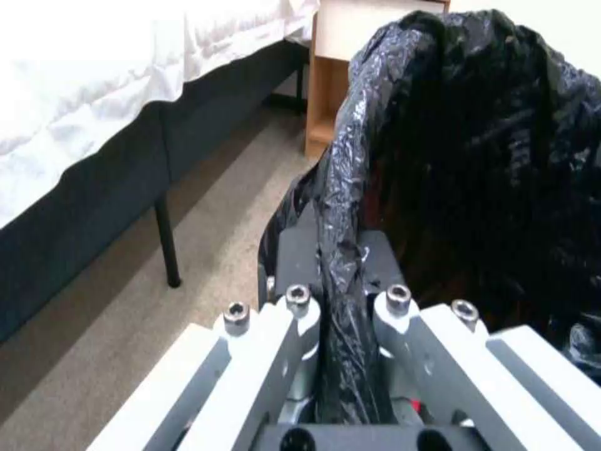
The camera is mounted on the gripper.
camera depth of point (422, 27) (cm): 15.8
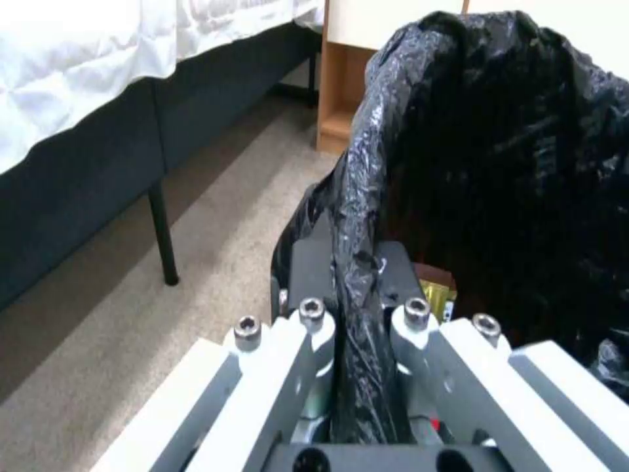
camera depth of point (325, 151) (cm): 111.1
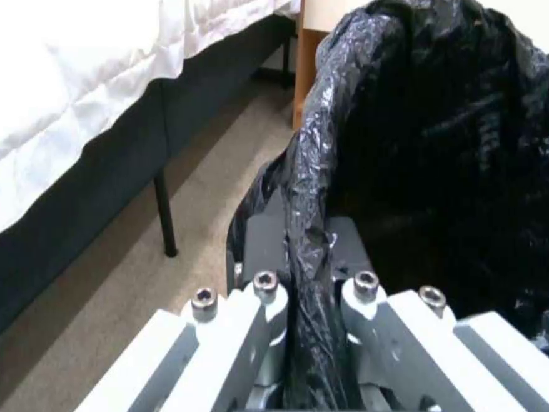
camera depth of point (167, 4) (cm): 40.8
